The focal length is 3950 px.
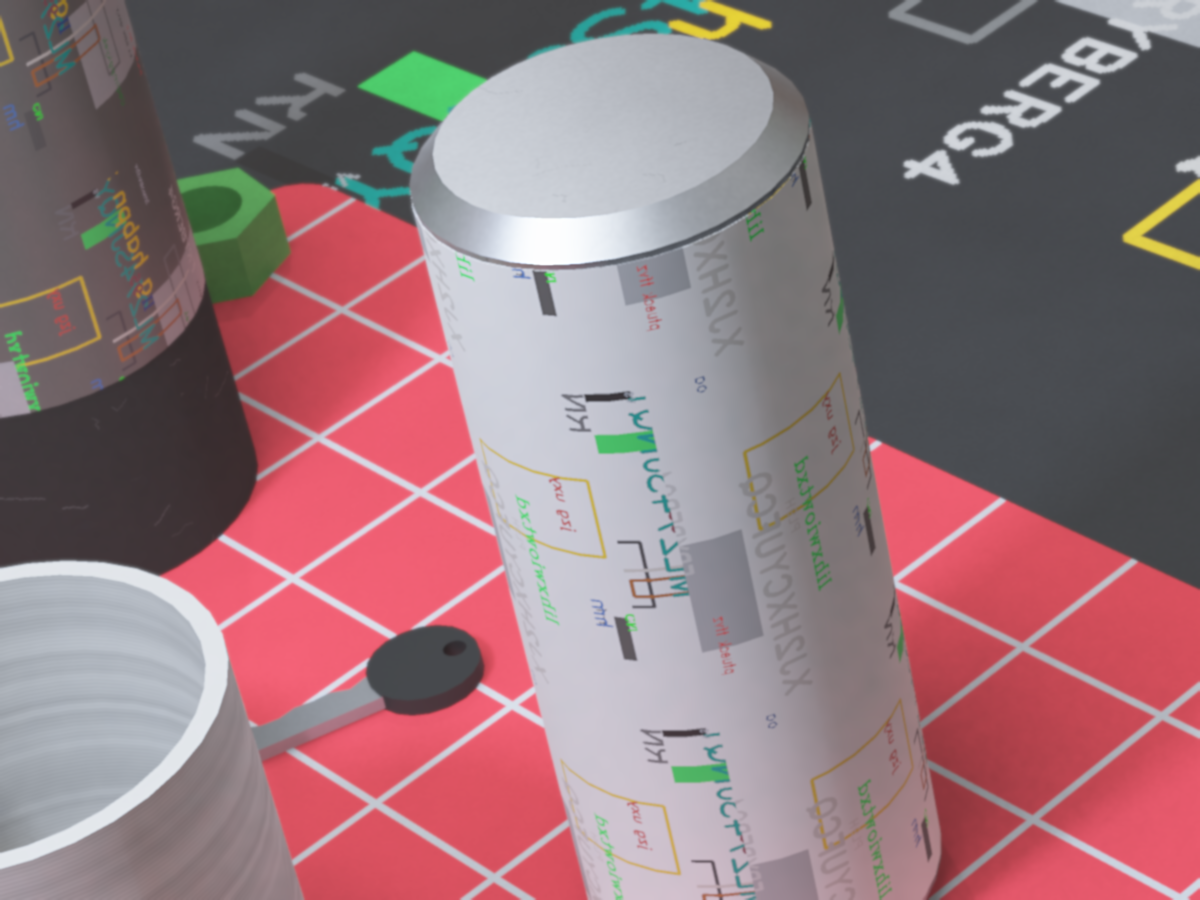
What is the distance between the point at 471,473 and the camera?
69.0cm

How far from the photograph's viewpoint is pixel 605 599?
0.527 m

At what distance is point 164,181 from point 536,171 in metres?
0.169

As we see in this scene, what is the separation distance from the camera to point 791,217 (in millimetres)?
505

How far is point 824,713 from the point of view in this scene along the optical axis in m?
0.542

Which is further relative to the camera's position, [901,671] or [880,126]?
[880,126]

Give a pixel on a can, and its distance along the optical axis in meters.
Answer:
(680, 472), 0.513 meters

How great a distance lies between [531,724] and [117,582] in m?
0.104

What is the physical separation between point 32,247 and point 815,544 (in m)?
0.172

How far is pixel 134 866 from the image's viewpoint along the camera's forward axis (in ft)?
1.669

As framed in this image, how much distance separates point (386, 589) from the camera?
2.190 ft

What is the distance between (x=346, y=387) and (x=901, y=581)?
0.416 ft

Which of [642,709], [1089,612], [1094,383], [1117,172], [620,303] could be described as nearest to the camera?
[620,303]

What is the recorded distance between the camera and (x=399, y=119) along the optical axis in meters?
0.798

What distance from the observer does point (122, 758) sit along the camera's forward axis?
569 mm

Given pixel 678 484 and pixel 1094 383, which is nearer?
pixel 678 484

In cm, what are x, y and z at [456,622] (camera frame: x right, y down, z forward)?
(-2.4, 2.9, 65.6)

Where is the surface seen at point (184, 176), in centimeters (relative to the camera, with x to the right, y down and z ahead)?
(-8.4, -5.5, 79.5)
